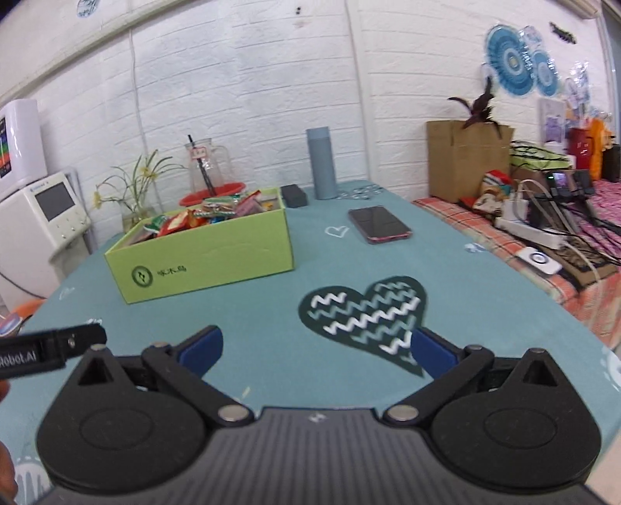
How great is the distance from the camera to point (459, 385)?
0.065m

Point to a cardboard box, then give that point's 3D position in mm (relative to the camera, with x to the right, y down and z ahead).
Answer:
[466,155], at (436, -306, 750)

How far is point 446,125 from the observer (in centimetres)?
73.4

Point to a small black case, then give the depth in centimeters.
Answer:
[294, 195], 70.0 centimeters

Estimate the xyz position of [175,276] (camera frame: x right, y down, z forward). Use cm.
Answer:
(-20.9, 2.6, 37.9)

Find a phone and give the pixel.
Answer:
(379, 225)

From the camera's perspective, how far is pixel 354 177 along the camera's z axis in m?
0.884

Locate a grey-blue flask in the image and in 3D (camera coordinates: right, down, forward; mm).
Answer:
(320, 163), at (1, -233, 691)

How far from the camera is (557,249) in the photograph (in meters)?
0.489

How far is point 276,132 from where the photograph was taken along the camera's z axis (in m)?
0.785

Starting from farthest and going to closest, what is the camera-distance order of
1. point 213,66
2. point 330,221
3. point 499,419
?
1. point 213,66
2. point 330,221
3. point 499,419

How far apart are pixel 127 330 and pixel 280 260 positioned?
240 mm

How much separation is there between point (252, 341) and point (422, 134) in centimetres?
85.7

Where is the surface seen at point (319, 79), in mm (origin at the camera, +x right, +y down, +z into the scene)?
(-4, -524, 736)

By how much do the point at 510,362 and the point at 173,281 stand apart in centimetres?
41.2

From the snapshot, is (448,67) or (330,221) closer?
(330,221)

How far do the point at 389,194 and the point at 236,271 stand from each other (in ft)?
1.493

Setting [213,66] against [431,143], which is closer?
[213,66]

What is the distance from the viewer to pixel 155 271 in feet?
1.210

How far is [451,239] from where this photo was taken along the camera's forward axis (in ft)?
1.419

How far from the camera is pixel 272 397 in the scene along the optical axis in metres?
0.221
